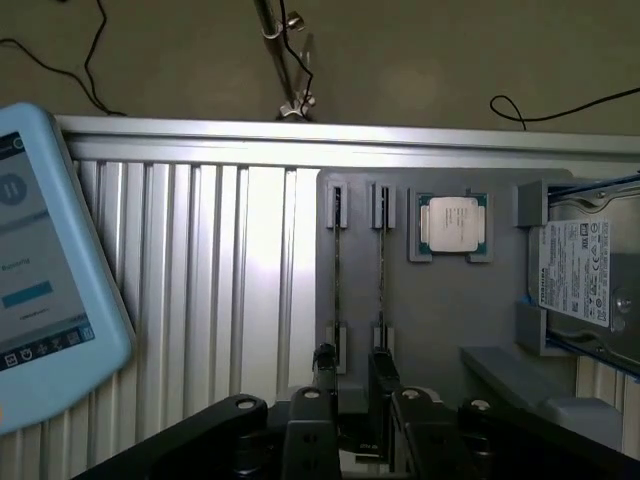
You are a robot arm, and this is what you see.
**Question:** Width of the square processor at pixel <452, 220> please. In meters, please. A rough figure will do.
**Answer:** Maybe 0.05m.

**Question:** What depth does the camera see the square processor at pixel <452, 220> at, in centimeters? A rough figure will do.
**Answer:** 30cm, roughly.

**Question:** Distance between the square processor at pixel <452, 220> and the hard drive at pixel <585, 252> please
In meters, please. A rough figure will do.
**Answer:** Close to 0.09m.

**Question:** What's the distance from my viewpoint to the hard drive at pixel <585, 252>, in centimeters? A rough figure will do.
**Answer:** Roughly 23cm.

